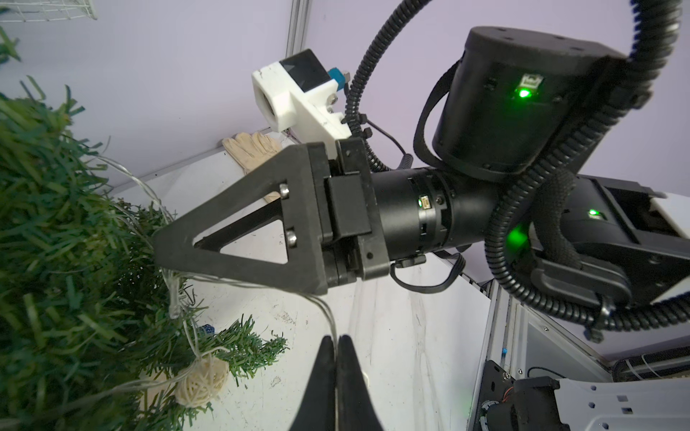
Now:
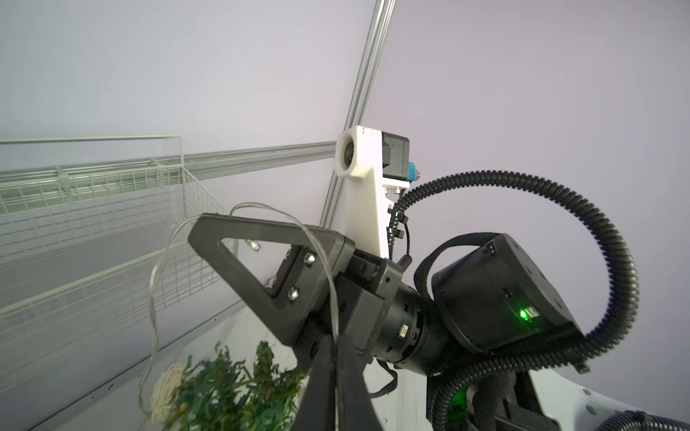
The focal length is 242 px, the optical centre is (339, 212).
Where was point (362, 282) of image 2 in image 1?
moved
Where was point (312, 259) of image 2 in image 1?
moved
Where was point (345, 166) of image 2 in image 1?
moved
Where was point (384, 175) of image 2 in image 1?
moved
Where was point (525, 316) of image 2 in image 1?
moved
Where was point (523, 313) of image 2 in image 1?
moved
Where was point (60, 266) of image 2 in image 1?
out of view
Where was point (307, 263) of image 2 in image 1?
moved
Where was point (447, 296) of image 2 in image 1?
moved
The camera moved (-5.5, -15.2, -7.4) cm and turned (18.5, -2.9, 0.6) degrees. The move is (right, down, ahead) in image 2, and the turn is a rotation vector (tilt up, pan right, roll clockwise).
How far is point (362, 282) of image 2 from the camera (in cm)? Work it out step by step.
Same point in image 1: it moved, so can't triangulate
Estimated depth ≈ 13.6 cm
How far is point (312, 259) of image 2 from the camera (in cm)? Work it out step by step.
Same point in image 1: it moved, so can't triangulate
Estimated depth ≈ 14.1 cm
